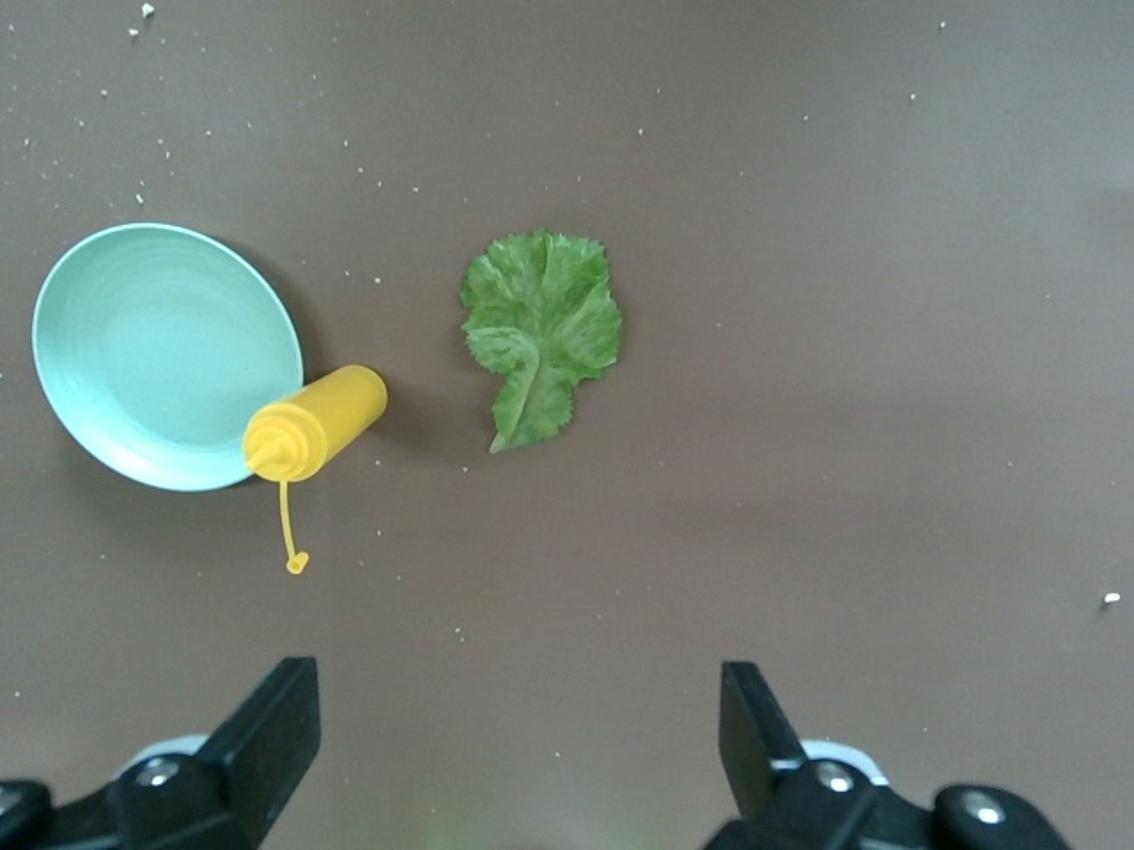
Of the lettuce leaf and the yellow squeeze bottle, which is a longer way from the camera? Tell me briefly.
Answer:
Looks like the lettuce leaf.
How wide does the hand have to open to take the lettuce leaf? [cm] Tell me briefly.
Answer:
Close to 11.2 cm.
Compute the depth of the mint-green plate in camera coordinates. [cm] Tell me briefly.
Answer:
51.4 cm or so.
